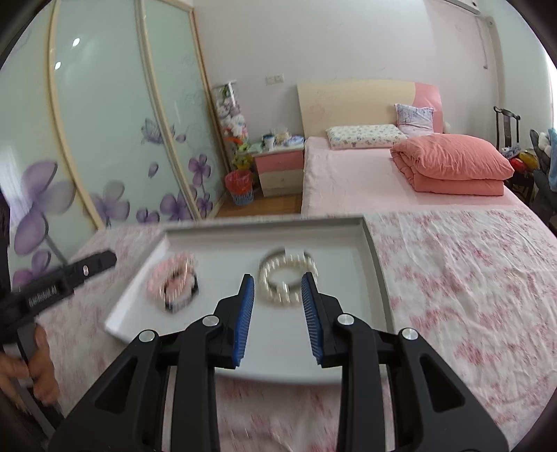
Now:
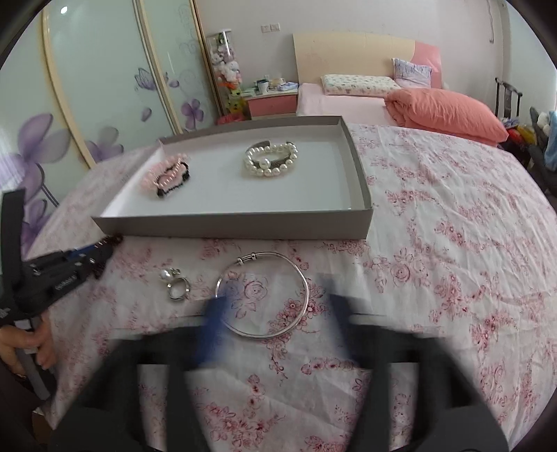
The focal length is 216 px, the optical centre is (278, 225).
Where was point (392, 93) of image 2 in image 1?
[399, 143]
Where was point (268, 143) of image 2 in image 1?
[284, 252]
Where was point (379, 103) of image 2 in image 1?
[386, 155]
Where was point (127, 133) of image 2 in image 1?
[134, 188]
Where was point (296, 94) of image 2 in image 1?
[302, 150]
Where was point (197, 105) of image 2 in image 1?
[204, 161]
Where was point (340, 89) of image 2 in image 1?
[346, 143]
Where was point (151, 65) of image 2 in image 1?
[157, 118]
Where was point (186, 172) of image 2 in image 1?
[195, 284]
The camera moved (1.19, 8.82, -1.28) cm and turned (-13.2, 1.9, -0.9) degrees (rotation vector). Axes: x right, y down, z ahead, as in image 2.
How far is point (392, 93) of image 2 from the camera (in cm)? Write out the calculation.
Same point in image 1: (399, 143)
Lens distortion: too large to triangulate
Estimated depth ≈ 100.1 cm
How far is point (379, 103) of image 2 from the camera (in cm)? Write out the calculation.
Same point in image 1: (386, 155)
Lens distortion: too large to triangulate
Estimated depth ≈ 121.1 cm
